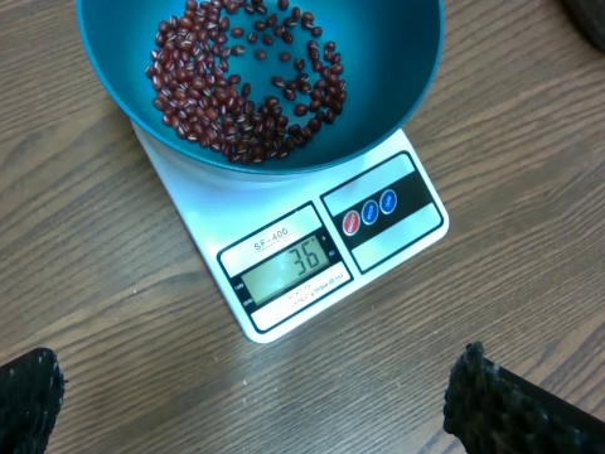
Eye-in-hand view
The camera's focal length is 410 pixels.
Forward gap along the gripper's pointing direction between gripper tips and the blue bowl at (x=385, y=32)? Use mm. It's 180 millimeters.
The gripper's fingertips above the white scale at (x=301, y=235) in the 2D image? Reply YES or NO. NO.
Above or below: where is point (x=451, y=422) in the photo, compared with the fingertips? Point (x=451, y=422) appears below the fingertips in the photo.
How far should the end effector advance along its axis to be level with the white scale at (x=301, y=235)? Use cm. That'd be 15.1 centimeters.
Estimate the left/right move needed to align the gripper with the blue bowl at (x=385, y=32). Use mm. 68 millimeters to the right to line up with the blue bowl at (x=385, y=32).
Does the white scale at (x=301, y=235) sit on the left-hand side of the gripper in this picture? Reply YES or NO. NO
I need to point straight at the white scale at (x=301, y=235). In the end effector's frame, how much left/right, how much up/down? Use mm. Aligning the claw with the white scale at (x=301, y=235) in the gripper's frame takes 24 millimeters to the right and 41 millimeters down.
